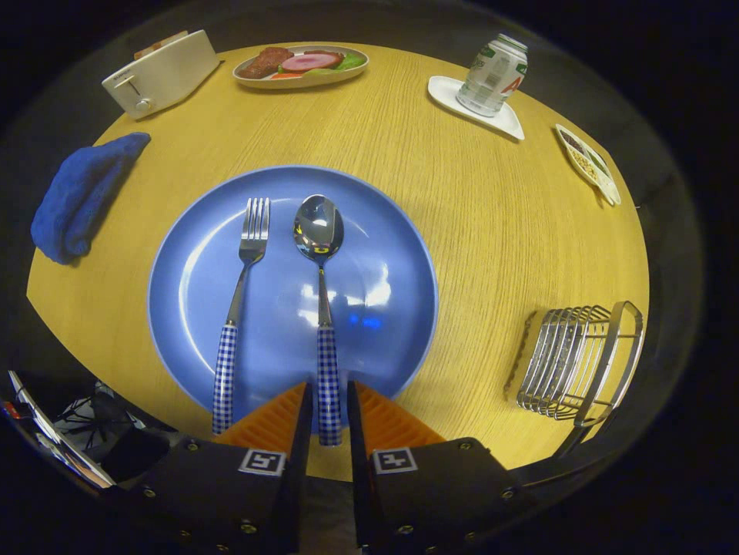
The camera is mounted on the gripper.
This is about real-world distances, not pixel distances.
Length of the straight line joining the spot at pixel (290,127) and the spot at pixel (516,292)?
About 10 inches.
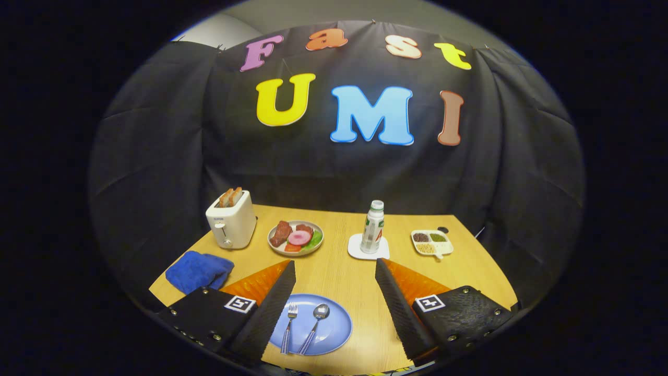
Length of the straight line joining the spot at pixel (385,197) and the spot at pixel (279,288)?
About 23 inches.
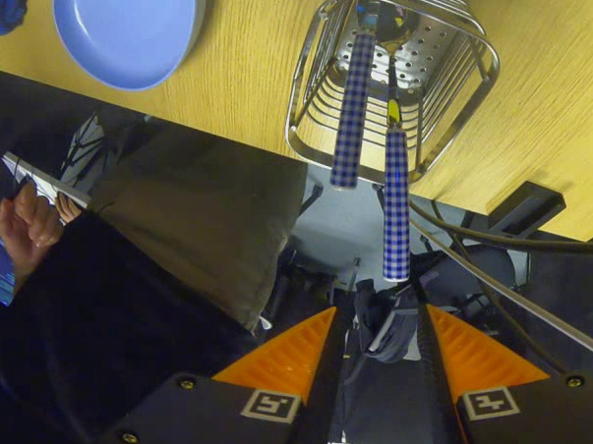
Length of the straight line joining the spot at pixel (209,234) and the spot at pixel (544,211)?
About 15 inches.
